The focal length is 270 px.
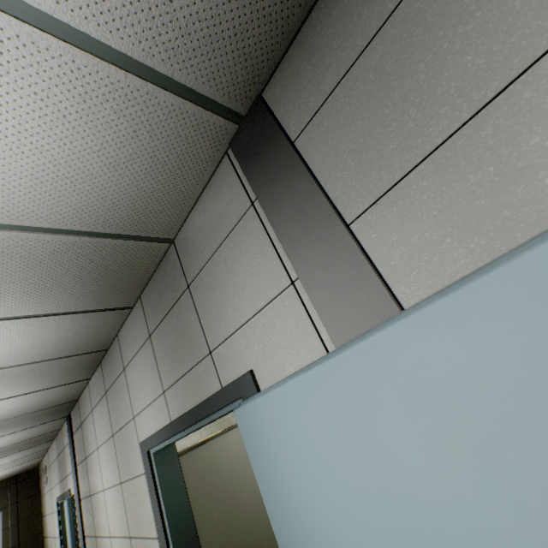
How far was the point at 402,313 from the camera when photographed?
2.58 feet

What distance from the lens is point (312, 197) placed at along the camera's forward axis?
112 cm

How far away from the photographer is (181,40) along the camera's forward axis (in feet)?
3.43

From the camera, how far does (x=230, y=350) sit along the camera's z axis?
157 cm

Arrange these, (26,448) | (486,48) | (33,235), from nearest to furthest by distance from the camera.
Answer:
(486,48)
(33,235)
(26,448)

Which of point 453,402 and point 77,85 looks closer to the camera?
point 453,402

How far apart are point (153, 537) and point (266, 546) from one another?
1.03 m

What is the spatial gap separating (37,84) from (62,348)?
8.37 ft

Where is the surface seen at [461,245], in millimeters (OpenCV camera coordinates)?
(542, -83, 793)

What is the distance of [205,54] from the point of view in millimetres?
1117

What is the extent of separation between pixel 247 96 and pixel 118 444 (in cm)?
358

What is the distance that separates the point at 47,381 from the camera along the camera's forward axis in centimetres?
325

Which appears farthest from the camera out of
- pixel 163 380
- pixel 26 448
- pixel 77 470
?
pixel 26 448

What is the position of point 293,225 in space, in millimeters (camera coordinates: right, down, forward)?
(84, -211, 1196)

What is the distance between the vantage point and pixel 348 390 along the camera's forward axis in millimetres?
869

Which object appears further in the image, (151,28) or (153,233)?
(153,233)

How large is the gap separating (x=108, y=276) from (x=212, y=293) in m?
0.95

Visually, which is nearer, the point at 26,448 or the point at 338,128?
the point at 338,128

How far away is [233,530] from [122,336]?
210 centimetres

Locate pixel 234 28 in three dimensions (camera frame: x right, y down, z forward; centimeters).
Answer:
(-16, -97, 108)

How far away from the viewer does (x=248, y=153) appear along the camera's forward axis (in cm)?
140

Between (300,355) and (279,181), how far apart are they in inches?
31.2

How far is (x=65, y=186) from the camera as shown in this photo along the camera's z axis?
1.34m
